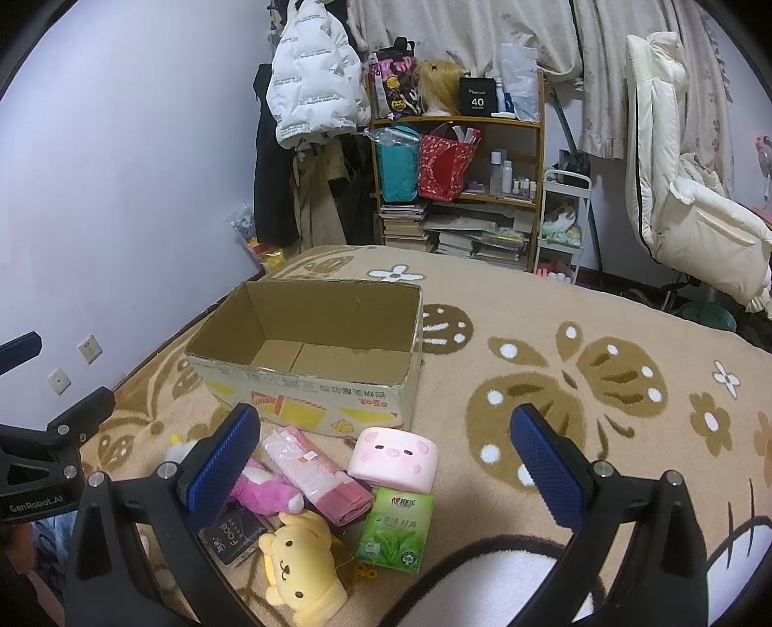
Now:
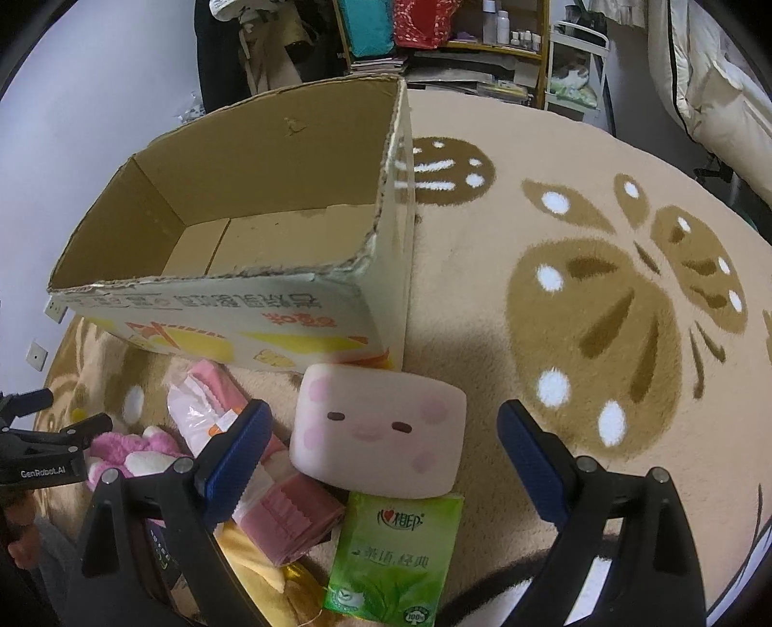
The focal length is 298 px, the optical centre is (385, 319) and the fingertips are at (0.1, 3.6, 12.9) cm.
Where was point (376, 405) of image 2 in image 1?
[397, 443]
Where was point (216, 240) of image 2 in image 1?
[295, 355]
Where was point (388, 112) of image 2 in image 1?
[415, 307]
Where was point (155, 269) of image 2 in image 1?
[247, 360]
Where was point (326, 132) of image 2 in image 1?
[378, 309]
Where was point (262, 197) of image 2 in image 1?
[329, 336]
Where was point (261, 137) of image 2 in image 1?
[338, 302]
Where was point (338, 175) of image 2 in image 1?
[380, 333]
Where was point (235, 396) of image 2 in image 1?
[312, 445]
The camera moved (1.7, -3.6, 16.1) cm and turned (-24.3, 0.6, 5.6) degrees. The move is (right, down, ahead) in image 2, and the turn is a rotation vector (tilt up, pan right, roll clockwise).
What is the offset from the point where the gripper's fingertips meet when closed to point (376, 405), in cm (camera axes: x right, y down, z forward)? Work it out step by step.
Match in image 1: (397, 443)
Lens distortion: too large to triangulate
Depth ≈ 11.1 cm
Right of the camera = (x − centre x) × depth / focal length = (376 − 385) × 11.1 / 298 = -0.3 cm
Down from the camera = (y − centre y) × depth / focal length = (405 − 319) × 11.1 / 298 = 3.2 cm
Offset = (right, down, depth) − fingertips = (-0.3, 3.2, 11.1) − (0.1, 3.6, 12.9) = (-0.4, -0.4, -1.8) cm
If I closed now, would that point be between the fingertips? yes
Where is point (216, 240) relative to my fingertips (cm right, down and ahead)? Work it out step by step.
Match in image 1: (295, 355)
Lens distortion: too large to triangulate
Depth ≈ 23.6 cm
Right of the camera ≈ -15.5 cm
Down from the camera ≈ -7.3 cm
Offset = (right, down, depth) − fingertips = (-15.5, -7.3, 23.6) − (0.1, 3.6, 12.9) = (-15.6, -10.9, 10.7) cm
If I closed now, would that point be between the fingertips? no
